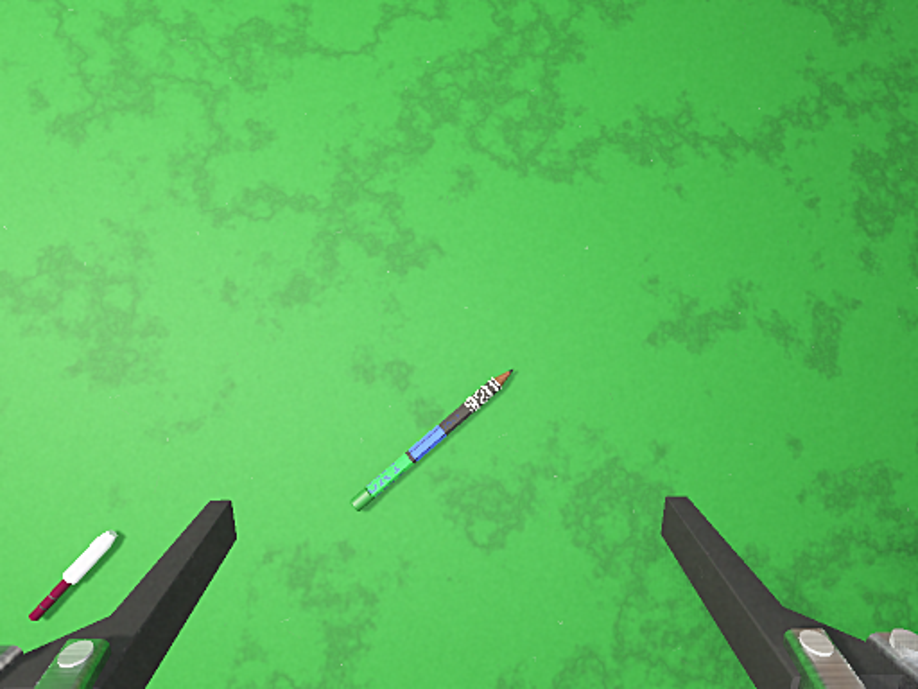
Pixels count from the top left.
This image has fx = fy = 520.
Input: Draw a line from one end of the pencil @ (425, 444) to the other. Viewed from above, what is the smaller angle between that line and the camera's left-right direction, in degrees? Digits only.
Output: 40
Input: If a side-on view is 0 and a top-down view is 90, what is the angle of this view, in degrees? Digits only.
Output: 81
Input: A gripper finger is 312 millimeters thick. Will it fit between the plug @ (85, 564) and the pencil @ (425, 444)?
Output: no
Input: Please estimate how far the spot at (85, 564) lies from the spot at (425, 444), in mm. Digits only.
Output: 218
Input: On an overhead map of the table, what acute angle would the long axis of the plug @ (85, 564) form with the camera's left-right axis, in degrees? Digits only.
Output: 49
